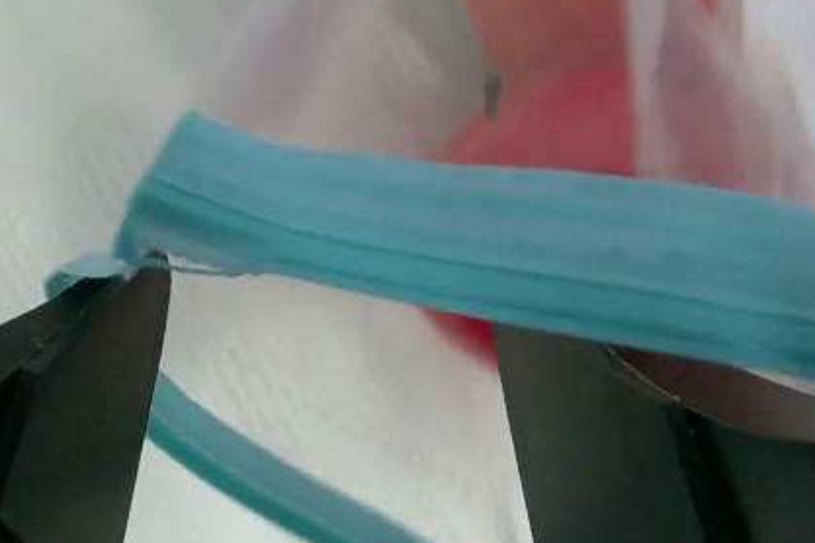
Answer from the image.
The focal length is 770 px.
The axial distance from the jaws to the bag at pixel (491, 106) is 8.4 centimeters.
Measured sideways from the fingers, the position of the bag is 5.1 centimeters to the right.
